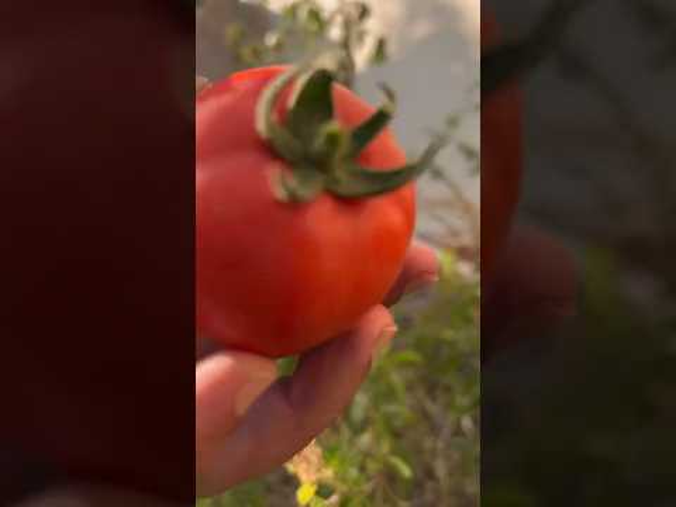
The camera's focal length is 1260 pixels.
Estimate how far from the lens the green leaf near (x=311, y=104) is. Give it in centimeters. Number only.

30

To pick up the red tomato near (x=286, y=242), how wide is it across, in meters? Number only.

0.07

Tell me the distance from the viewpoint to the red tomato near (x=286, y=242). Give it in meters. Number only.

0.30

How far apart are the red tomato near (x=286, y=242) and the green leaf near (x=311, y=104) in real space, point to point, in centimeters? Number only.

3

